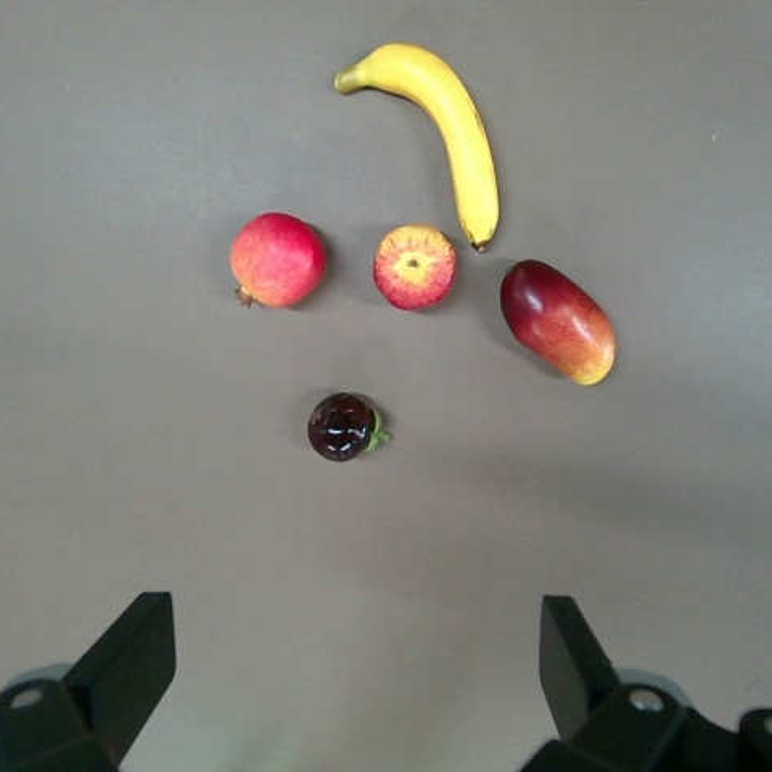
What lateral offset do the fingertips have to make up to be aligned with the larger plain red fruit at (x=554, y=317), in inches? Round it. About 6 inches right.
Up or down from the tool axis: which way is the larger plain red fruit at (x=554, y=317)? Move up.
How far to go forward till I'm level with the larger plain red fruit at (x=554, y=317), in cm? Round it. Something like 36 centimeters.
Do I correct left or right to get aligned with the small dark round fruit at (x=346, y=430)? Left, no doubt.
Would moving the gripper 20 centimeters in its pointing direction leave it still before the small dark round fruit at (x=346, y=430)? yes
